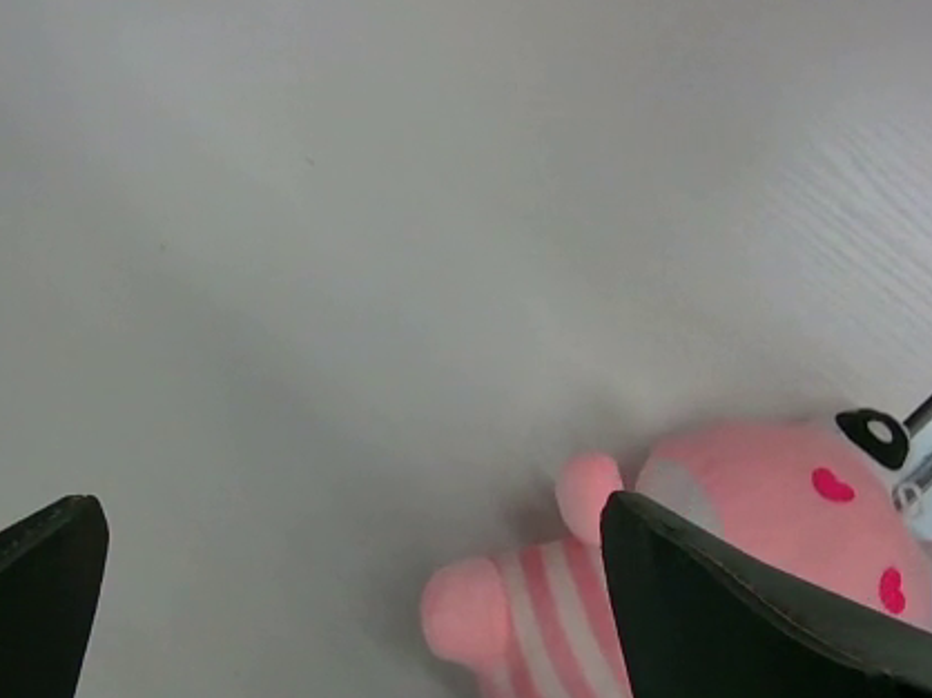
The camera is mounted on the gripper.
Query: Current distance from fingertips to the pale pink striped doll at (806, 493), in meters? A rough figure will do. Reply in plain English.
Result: The straight-line distance between the gripper tips and the pale pink striped doll at (806, 493) is 0.22 m.
